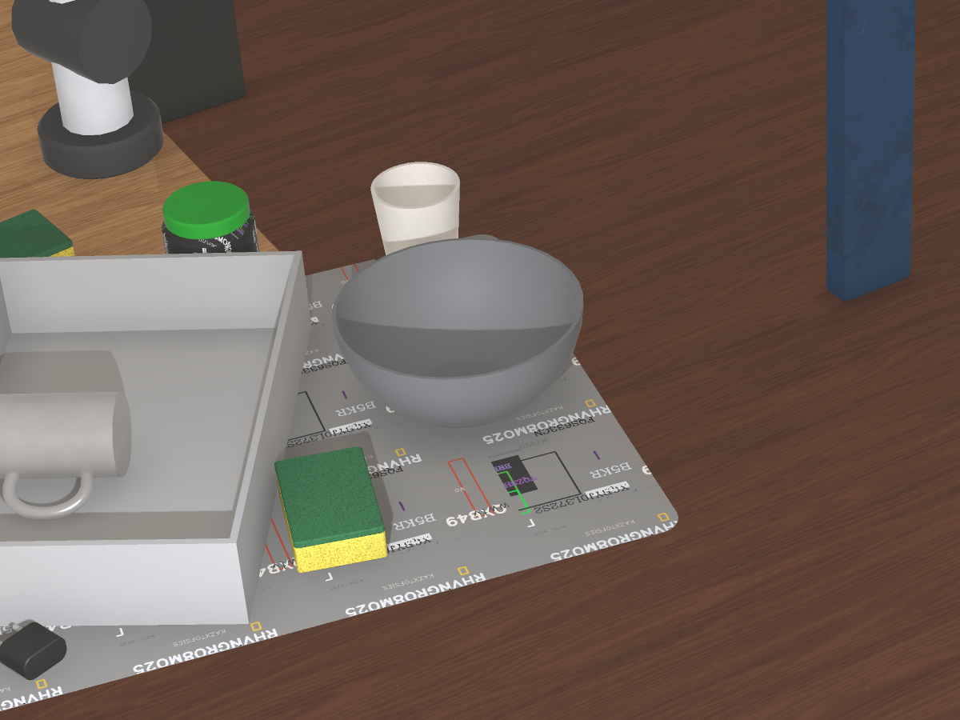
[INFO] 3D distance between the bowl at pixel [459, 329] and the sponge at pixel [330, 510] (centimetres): 26
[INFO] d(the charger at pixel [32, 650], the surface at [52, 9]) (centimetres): 73
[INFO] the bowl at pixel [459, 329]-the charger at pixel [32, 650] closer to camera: charger
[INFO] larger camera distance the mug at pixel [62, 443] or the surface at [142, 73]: surface at [142, 73]
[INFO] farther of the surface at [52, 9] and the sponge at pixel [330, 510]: surface at [52, 9]
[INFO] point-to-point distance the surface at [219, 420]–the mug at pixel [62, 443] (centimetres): 15
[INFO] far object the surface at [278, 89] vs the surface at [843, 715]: surface at [278, 89]
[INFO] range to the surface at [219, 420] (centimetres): 219
